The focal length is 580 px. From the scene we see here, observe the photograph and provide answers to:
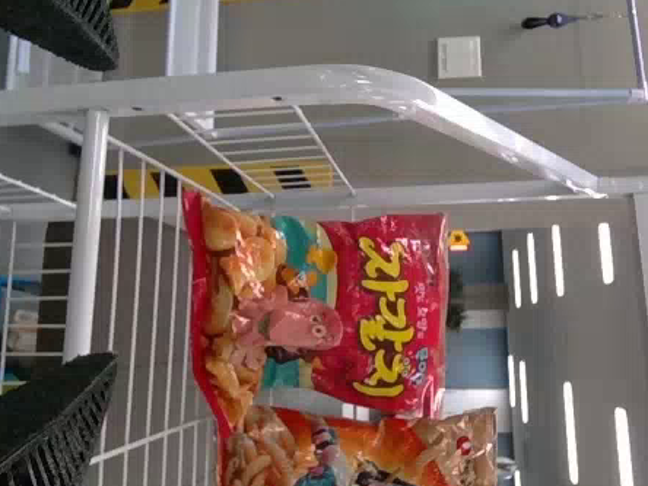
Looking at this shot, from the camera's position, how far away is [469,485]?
0.434 meters

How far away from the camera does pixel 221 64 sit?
172.5cm

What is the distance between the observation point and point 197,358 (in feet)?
1.347

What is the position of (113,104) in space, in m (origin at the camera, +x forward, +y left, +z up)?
(0.289, 0.106, 0.070)

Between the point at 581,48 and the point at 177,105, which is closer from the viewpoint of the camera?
the point at 177,105

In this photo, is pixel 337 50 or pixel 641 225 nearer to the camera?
pixel 641 225

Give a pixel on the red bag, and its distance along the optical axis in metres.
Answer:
(332,311), 0.419 metres

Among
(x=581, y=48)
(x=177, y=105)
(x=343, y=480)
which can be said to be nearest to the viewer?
(x=177, y=105)

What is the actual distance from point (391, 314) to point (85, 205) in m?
0.237

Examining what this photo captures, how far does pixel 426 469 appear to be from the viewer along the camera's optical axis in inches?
17.09

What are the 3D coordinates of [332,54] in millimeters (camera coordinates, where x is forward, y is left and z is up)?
(1655, -24, 554)

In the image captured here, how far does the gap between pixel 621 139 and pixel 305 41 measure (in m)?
0.919

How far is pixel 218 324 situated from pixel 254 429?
0.322 feet

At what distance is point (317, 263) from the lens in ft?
1.419

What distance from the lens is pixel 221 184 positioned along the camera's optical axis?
1657 millimetres

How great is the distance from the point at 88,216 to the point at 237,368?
0.534 feet

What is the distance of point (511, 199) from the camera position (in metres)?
0.494

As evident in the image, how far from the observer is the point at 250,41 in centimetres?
172.4
